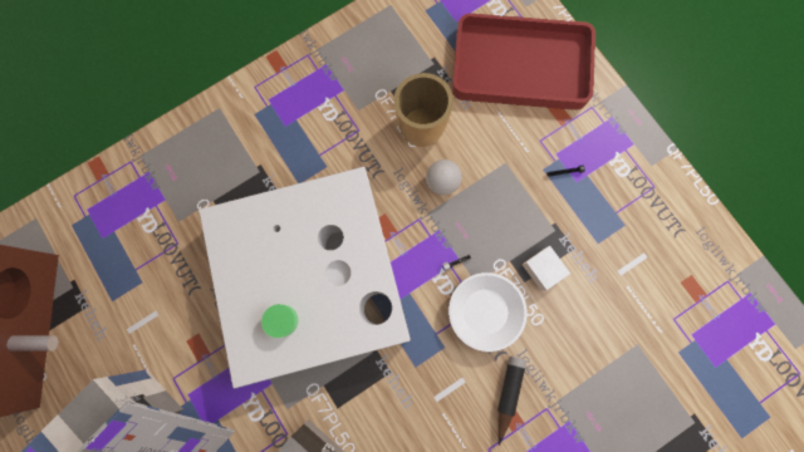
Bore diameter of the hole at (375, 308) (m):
0.034 m
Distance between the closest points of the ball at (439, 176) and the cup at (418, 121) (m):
0.024 m
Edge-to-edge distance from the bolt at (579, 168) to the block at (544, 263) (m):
0.083 m
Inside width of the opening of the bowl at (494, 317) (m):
0.077 m
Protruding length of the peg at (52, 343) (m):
0.041 m
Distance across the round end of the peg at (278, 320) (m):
0.032 m
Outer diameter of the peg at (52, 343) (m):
0.015 m
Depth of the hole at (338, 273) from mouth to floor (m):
0.011 m
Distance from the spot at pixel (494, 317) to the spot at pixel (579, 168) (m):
0.194 m
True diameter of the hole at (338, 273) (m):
0.027 m
